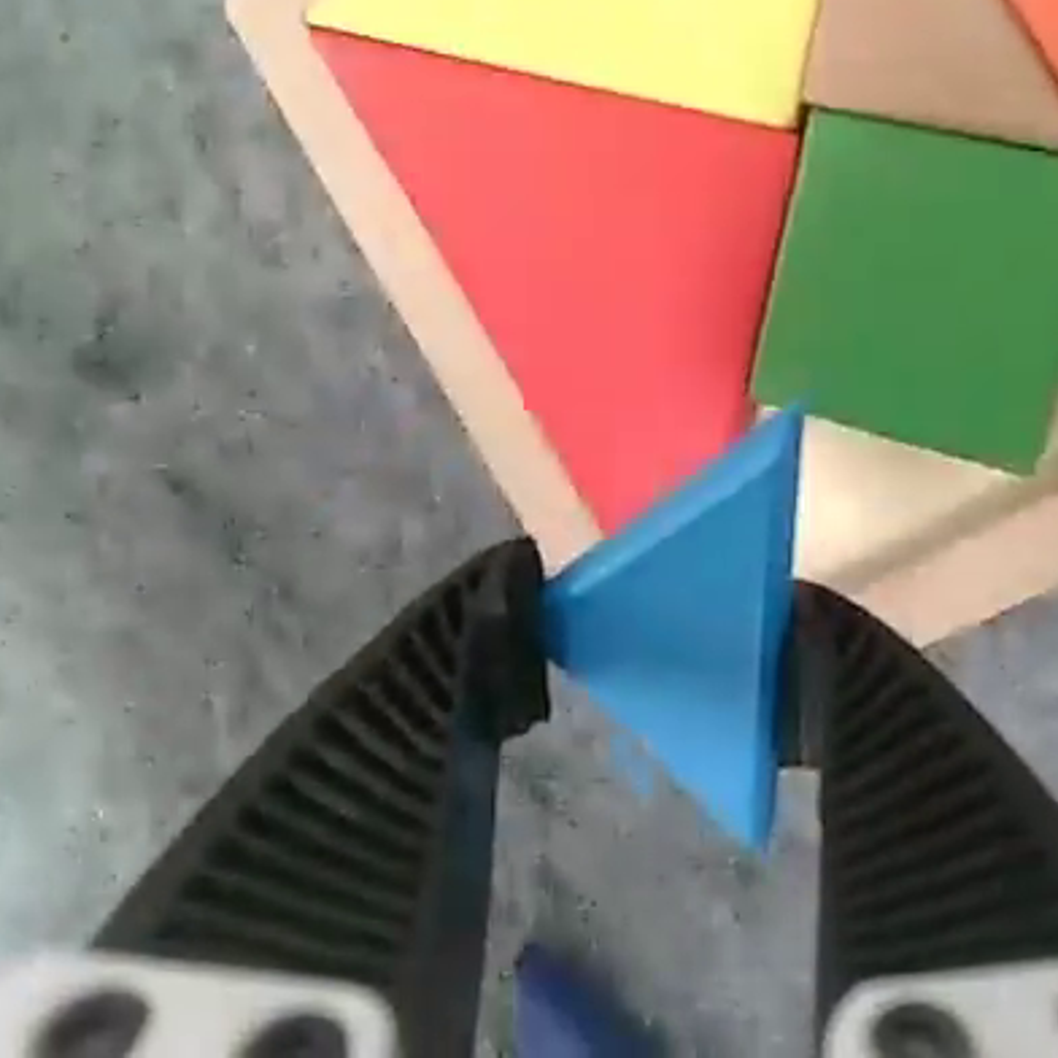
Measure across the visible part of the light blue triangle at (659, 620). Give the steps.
True span ≈ 2.5 cm
Endpoints: (542, 613), (790, 628)
Apparent span = √((790 − 542)² + (628 − 613)²) = 248 px
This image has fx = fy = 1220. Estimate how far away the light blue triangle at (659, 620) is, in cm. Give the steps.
Distance = focal length × true span / apparent span = 1220 × 2.5 / 248 = 12.3 cm
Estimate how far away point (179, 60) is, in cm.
22.0
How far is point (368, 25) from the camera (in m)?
0.187
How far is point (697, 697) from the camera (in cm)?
12.3
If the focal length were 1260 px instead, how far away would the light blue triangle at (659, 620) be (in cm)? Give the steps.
Distance = focal length × true span / apparent span = 1260 × 2.5 / 248 = 12.7 cm
